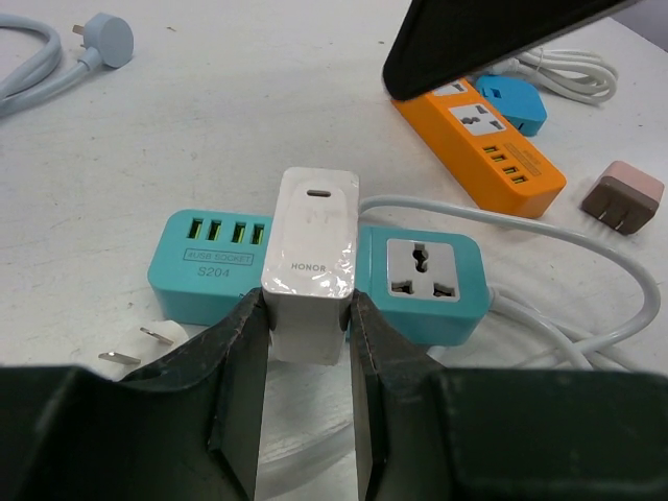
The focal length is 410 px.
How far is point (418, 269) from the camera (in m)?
0.203
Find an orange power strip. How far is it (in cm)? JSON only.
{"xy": [506, 176], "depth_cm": 27.0}
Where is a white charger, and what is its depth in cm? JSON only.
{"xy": [311, 247], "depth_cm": 13.3}
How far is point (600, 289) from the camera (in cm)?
26.3
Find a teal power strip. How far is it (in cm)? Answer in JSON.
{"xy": [423, 277], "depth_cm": 19.4}
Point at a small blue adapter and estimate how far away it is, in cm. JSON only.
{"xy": [514, 96], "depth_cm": 36.1}
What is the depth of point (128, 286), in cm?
21.7
